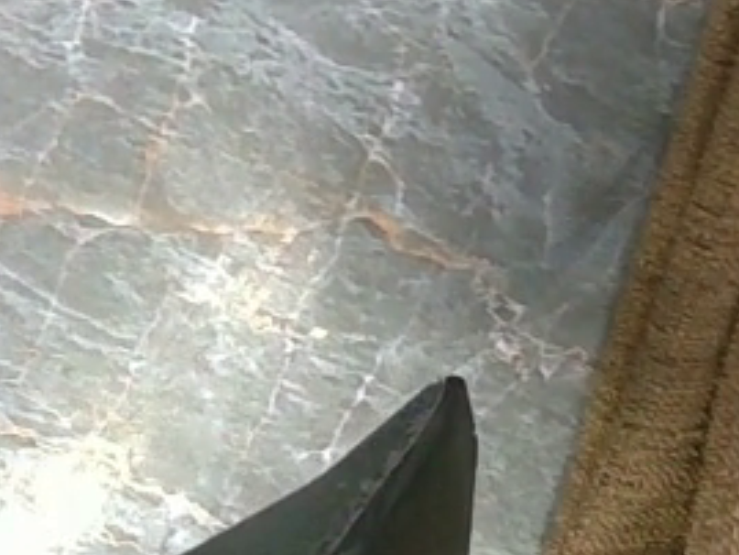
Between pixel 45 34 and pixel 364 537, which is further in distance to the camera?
pixel 45 34

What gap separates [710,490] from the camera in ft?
0.516

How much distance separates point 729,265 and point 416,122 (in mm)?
43

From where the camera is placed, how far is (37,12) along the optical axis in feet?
0.487

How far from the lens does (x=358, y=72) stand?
148 mm

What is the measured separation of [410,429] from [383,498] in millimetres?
21

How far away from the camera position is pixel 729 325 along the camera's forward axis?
0.147 meters

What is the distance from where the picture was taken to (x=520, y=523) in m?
0.181

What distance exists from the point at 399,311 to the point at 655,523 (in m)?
0.046

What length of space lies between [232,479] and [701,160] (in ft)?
0.274

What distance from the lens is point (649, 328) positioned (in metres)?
0.149

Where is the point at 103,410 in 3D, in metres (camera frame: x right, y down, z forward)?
(-0.035, 0.018, 0.175)

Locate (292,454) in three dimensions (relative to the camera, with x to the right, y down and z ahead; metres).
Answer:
(-0.010, 0.025, 0.177)

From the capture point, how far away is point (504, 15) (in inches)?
5.64

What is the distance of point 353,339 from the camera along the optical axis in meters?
0.167

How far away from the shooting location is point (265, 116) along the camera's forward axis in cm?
15.2

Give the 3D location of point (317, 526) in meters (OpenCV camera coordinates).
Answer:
(-0.004, 0.020, 0.100)

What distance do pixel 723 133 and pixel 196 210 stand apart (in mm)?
67

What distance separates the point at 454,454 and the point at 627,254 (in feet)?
0.139
